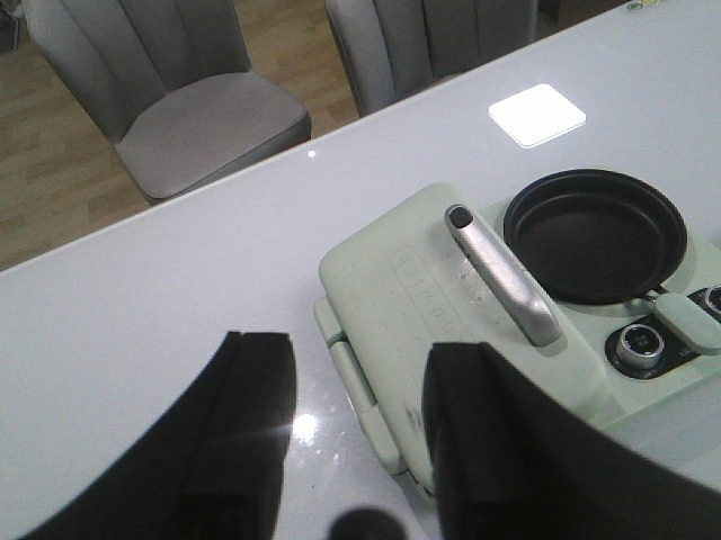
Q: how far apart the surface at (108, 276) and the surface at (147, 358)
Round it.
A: 16 centimetres.
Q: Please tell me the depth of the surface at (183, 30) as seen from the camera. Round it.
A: 149 centimetres.
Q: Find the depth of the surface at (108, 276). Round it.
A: 73 centimetres.
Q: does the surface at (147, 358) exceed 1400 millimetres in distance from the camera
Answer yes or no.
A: No.
